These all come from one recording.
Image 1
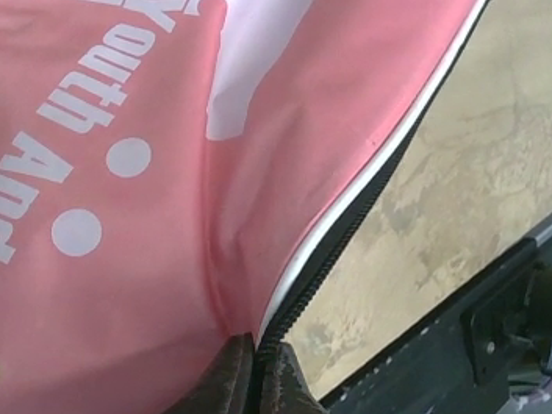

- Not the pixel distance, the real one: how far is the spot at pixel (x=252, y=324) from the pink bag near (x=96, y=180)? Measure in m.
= 0.06
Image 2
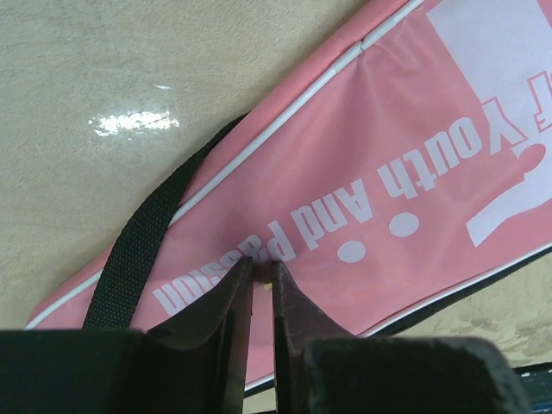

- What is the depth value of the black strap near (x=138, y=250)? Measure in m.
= 0.14
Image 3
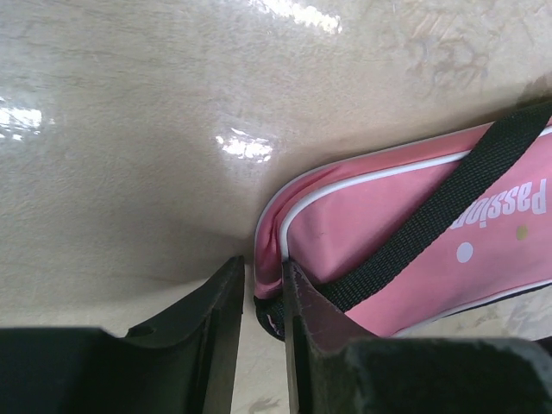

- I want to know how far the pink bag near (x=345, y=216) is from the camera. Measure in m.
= 0.14
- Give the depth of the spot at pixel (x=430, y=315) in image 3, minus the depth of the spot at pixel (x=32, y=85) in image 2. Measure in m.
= 0.06
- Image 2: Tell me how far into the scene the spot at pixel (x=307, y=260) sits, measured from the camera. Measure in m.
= 0.15
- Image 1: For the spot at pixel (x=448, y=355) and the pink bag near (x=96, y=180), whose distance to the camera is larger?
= spot at pixel (x=448, y=355)
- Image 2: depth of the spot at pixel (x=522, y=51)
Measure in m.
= 0.12
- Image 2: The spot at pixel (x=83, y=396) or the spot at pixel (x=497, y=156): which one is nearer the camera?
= spot at pixel (x=83, y=396)
